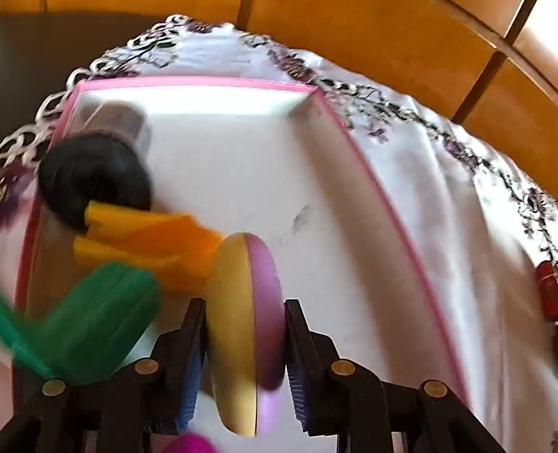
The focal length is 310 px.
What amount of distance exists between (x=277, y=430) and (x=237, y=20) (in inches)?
18.91

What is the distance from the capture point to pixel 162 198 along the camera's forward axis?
168mm

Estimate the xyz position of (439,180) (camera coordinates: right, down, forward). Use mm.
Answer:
(162, -45, 281)

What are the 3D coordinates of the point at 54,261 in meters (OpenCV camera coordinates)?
(-0.109, 0.017, 0.123)

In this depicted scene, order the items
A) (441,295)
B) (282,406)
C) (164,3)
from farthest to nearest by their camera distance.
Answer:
(164,3)
(441,295)
(282,406)

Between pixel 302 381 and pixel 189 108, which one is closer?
pixel 302 381

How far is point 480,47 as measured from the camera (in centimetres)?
34.2

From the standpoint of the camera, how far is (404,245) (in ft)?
0.540

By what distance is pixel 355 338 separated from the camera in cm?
15.4

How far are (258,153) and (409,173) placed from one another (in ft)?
0.478

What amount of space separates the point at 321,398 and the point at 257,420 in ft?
0.104

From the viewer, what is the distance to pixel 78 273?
0.125m

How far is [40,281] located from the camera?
11.0 centimetres

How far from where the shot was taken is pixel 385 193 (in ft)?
0.596

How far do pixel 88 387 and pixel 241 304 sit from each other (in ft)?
0.168

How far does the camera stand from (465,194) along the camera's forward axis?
0.942ft

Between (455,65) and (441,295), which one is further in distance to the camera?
(455,65)
